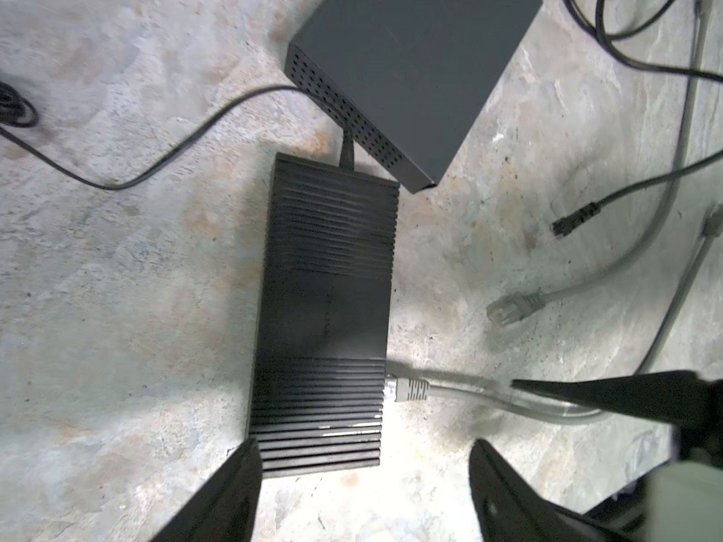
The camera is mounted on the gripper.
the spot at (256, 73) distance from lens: 16.8 cm
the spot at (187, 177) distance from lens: 15.4 cm
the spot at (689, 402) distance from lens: 12.5 cm
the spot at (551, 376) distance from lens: 23.4 cm
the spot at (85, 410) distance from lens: 13.5 cm
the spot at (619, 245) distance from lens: 27.0 cm
